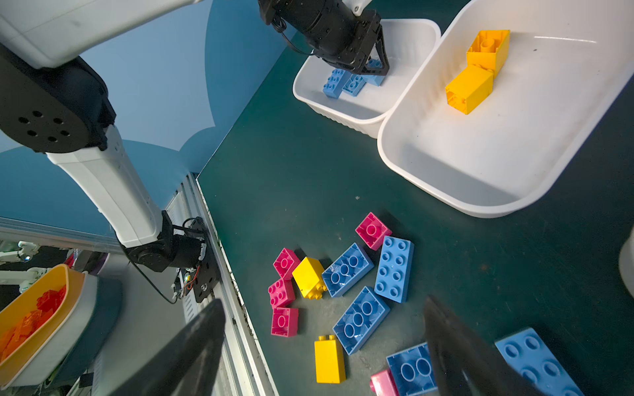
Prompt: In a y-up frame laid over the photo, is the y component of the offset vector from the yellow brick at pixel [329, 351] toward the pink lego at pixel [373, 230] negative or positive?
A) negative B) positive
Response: B

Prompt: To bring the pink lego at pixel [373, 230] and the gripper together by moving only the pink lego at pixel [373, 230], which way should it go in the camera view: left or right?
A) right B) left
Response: B

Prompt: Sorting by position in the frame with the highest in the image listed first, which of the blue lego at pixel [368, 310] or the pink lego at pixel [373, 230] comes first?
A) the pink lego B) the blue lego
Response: A

